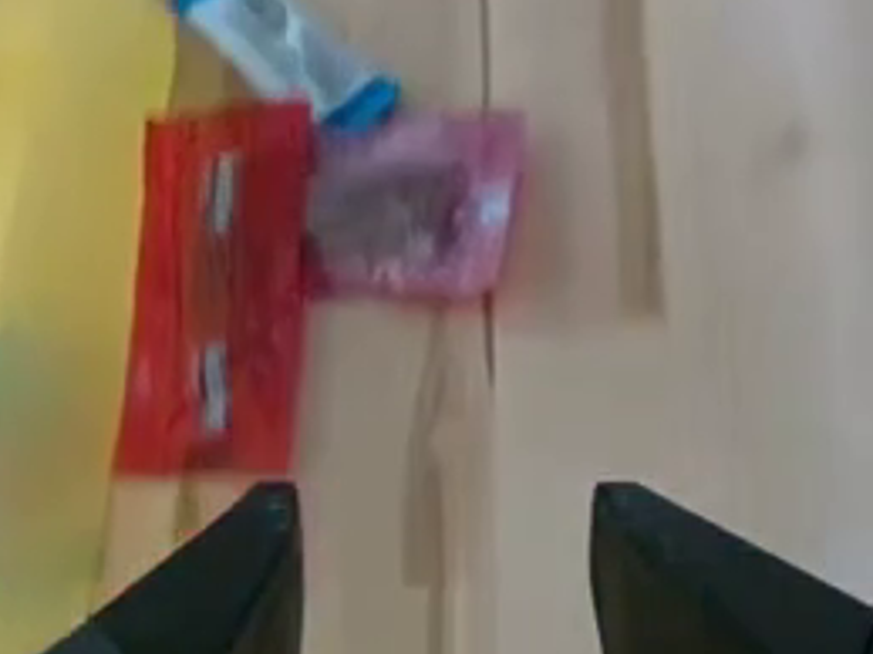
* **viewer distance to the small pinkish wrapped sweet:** 29.5 centimeters
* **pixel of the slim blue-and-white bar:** (267, 38)
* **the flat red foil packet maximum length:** 10.8 centimeters
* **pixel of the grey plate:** not in this picture
